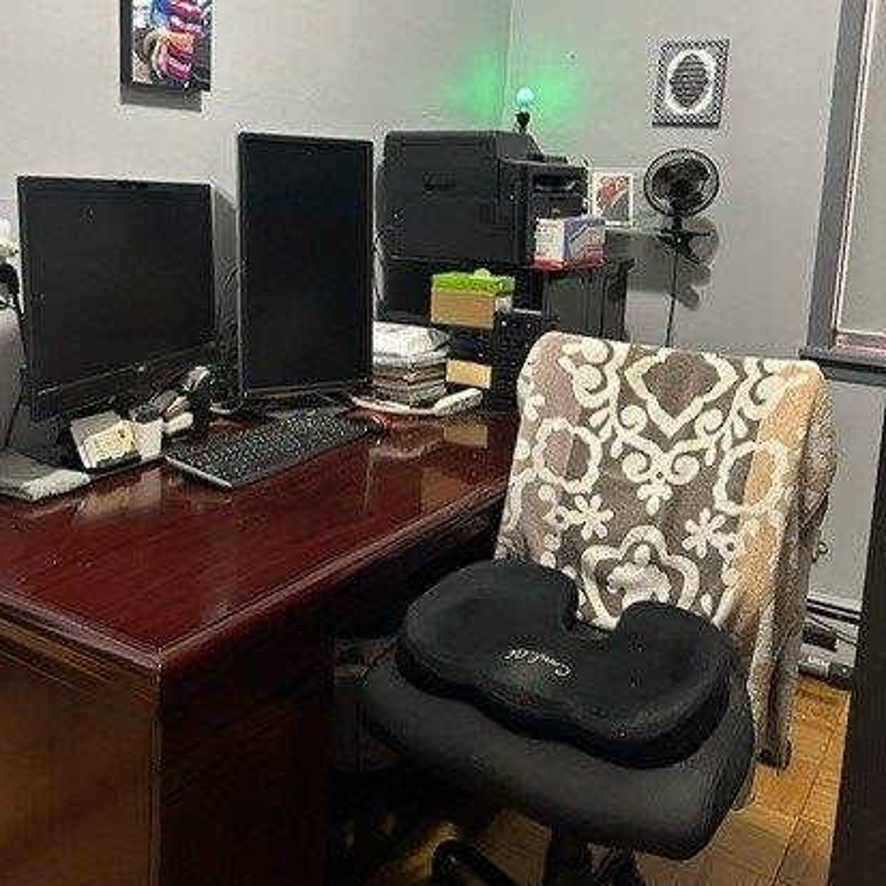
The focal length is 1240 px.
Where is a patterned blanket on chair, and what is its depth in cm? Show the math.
Location: (676, 492)
Endpoints: (539, 342), (801, 638)
Span in the image = √((801 − 539)² + (638 − 342)²) = 395 px
True span ≈ 63.2 cm
Distance from the camera = focal length × true span ÷ span in the image = 1240 × 63.2 ÷ 395 = 198.4 cm
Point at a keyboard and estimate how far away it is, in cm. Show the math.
Location: (267, 447)
Endpoints: (176, 468), (374, 423)
Span in the image = √((374 − 176)² + (468 − 423)²) = 203 px
True span ≈ 35.5 cm
Distance from the camera = focal length × true span ÷ span in the image = 1240 × 35.5 ÷ 203 = 216.8 cm
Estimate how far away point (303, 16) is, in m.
2.664
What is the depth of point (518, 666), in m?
1.794
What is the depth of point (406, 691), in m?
1.844
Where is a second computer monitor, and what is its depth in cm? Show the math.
Location: (305, 264)
Endpoints: (303, 391), (305, 138)
Span in the image = √((305 − 303)² + (391 − 138)²) = 253 px
True span ≈ 50.5 cm
Distance from the camera = focal length × true span ÷ span in the image = 1240 × 50.5 ÷ 253 = 247.5 cm
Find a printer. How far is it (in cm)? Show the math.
Location: (473, 196)
Endpoints: (385, 198), (584, 192)
Span in the image = √((584 − 385)² + (198 − 192)²) = 199 px
True span ≈ 45.1 cm
Distance from the camera = focal length × true span ÷ span in the image = 1240 × 45.1 ÷ 199 = 281.0 cm
